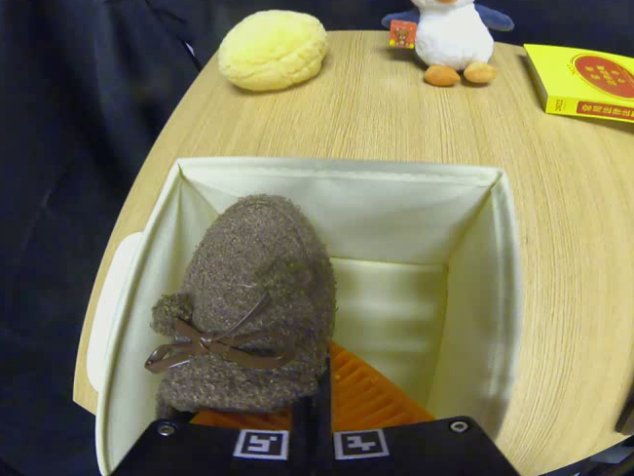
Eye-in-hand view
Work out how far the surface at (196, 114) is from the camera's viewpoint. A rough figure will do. 45 centimeters or so.
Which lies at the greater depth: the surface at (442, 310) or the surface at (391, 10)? The surface at (391, 10) is more distant.
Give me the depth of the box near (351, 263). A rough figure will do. About 28 centimeters.
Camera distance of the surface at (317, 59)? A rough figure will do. About 39 centimeters.
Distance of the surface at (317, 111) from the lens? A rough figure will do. 40 centimeters from the camera.
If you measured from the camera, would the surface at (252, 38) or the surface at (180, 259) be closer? The closer one is the surface at (180, 259).
